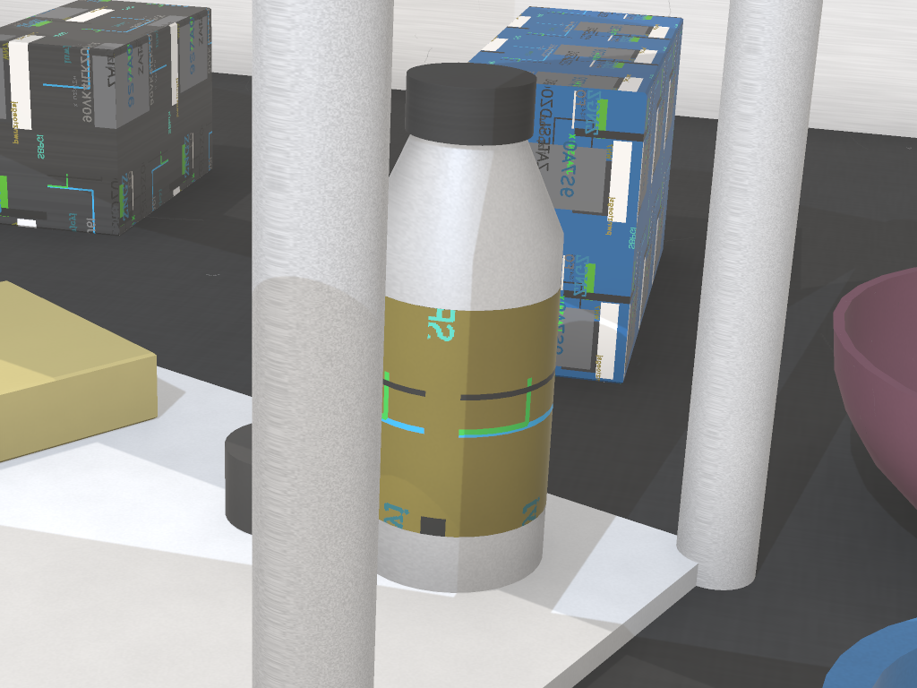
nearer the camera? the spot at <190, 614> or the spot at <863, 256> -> the spot at <190, 614>
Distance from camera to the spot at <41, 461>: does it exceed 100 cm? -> no
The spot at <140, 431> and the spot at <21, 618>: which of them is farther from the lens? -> the spot at <140, 431>
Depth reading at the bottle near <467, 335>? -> 37.7 cm
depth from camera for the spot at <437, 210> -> 37.3 cm
